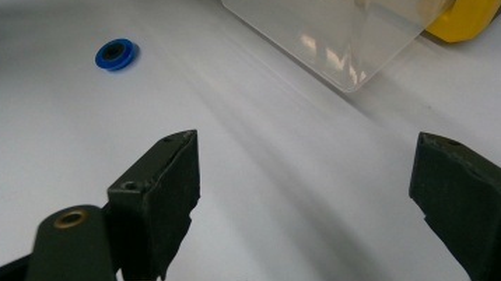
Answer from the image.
the blue disc grasp width:
2.9 cm.
